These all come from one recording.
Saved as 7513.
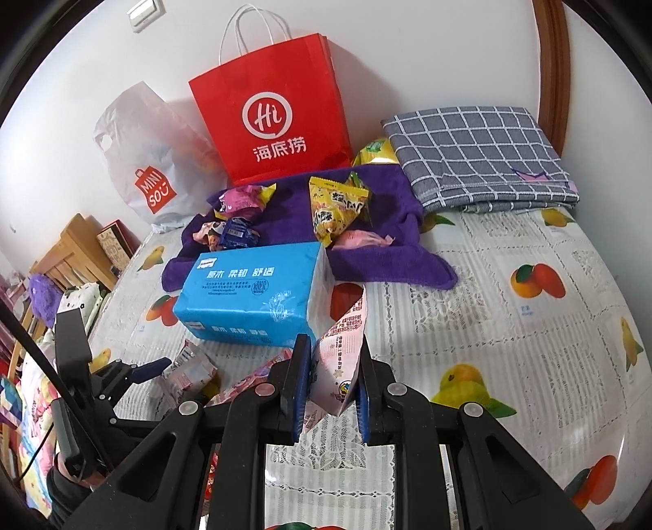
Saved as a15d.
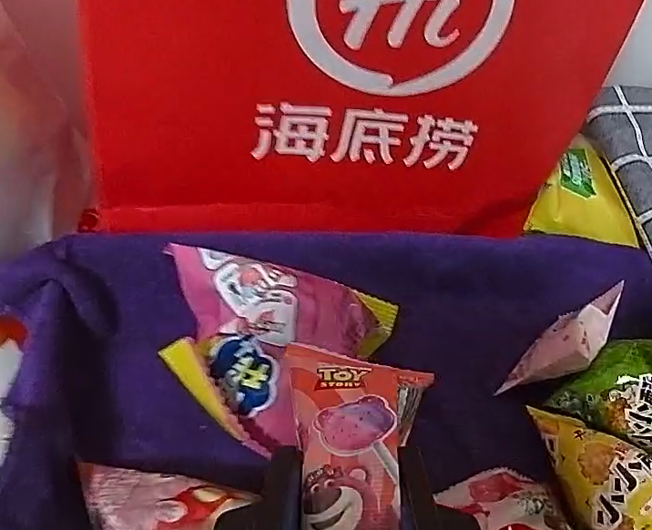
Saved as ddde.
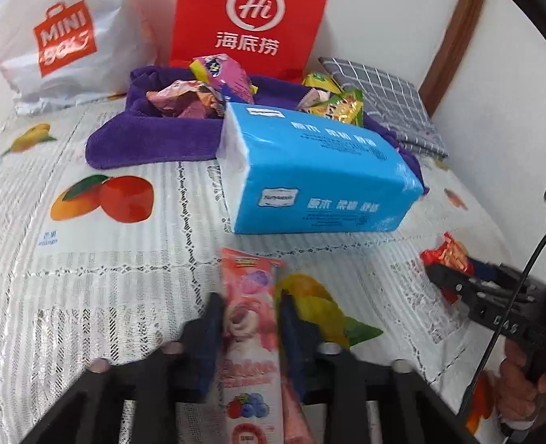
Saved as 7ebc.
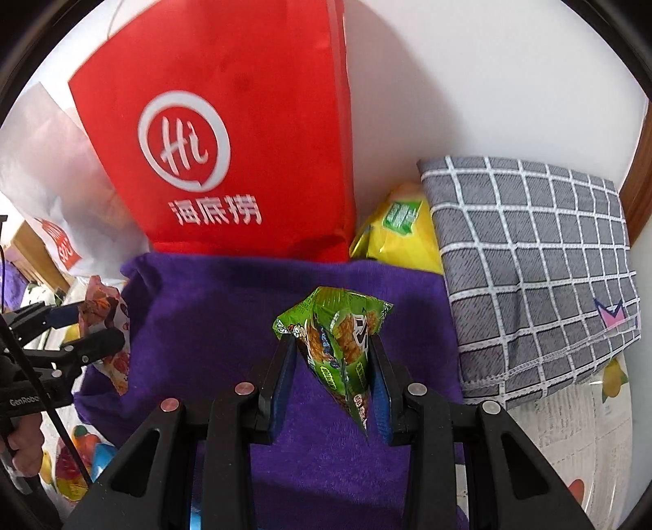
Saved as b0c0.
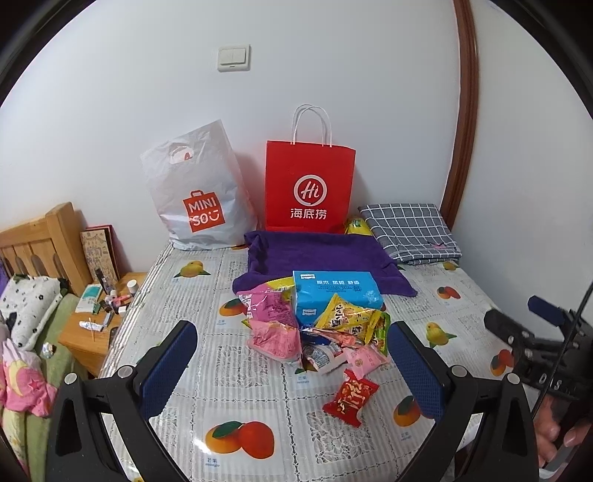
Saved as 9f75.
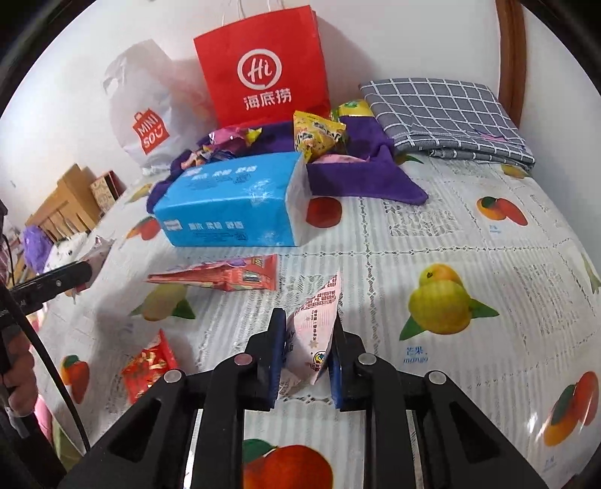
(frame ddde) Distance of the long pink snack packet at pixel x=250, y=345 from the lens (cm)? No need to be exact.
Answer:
Approx. 9 centimetres.
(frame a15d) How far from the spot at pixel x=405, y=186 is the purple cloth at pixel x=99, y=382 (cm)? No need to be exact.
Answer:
Approx. 16 centimetres.
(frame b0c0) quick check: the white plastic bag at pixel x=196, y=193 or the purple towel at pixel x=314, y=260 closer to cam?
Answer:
The white plastic bag.
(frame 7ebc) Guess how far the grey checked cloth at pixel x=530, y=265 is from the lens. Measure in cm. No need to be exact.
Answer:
Approx. 18 centimetres.
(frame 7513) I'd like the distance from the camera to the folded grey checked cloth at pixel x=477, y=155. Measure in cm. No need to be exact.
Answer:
Approx. 34 centimetres.
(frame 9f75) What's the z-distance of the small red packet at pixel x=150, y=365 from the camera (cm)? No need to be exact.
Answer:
Approx. 12 centimetres.
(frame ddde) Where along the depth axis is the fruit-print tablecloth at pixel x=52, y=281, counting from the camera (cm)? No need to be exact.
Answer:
Approx. 10 centimetres.
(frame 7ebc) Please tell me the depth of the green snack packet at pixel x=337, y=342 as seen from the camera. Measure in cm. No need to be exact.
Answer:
Approx. 10 centimetres.
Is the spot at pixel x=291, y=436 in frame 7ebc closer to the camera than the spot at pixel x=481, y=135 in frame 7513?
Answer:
Yep.
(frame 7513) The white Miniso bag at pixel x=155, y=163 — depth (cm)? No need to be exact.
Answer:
Approx. 34 centimetres.
